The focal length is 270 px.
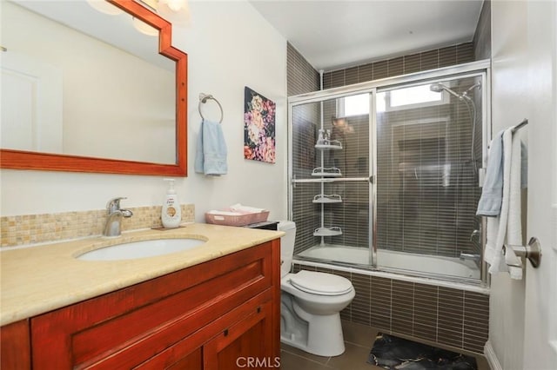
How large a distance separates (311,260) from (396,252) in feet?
3.03

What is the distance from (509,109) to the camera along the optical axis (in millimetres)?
1403

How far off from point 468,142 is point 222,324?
8.21 ft

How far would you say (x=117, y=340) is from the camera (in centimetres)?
59

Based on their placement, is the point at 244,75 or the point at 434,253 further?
the point at 434,253

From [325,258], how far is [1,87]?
8.35ft

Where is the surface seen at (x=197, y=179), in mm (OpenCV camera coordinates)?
(-476, -33, 1591)

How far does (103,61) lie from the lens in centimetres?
114

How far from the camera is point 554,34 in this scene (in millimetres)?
542

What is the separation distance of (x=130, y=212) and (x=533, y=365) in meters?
1.34

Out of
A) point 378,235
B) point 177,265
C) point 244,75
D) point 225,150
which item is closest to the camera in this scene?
point 177,265

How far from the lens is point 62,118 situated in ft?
3.32

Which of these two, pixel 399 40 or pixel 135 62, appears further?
pixel 399 40

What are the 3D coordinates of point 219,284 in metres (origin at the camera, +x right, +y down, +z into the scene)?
(-0.19, 0.32, 0.86)

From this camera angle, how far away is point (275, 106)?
2420mm

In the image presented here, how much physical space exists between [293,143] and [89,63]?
184 centimetres

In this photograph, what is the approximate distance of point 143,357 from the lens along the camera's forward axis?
2.08 feet

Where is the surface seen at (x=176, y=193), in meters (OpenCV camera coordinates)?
(-0.53, 0.04, 1.40)

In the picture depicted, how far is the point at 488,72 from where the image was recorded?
1.88m

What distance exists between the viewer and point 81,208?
3.45 feet

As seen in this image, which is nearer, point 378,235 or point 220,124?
point 220,124

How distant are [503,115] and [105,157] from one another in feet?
6.75

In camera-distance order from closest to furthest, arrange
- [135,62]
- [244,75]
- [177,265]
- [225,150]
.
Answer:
[177,265] < [135,62] < [225,150] < [244,75]
